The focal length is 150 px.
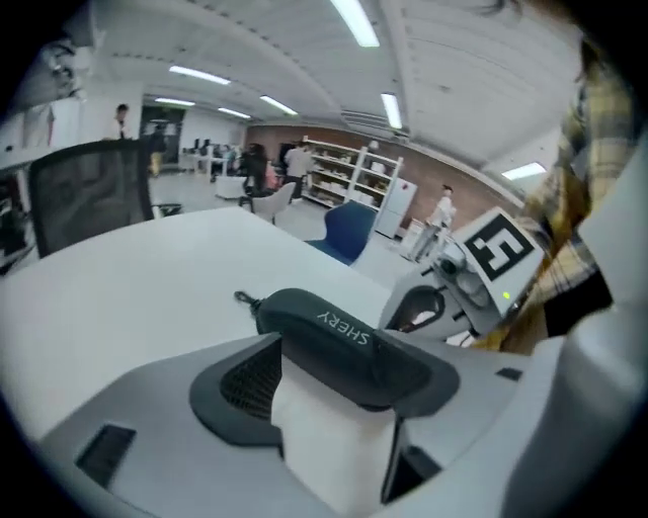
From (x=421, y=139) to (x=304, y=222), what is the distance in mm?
3660

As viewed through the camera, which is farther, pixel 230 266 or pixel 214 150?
pixel 214 150

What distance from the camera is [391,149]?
346.0 centimetres

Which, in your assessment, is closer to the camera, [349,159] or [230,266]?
[230,266]

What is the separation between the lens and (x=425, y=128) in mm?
2445

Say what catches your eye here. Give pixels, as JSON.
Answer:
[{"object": "case", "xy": [322, 322]}]

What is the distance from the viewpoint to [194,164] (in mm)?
3476

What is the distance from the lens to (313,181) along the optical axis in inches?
175.42

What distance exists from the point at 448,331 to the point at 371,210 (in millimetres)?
1005

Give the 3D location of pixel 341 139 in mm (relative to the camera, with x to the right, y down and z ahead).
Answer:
(440, -3396, 3768)

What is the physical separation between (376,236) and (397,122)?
252.3cm

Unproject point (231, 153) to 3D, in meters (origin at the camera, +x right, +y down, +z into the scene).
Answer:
(-2.798, -3.048, 3.570)

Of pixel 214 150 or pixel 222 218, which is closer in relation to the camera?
pixel 222 218

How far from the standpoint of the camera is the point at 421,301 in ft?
0.560

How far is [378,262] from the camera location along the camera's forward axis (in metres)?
2.442

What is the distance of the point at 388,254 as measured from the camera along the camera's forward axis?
113.44 inches

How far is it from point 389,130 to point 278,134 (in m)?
3.753

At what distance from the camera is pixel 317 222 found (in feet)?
10.621
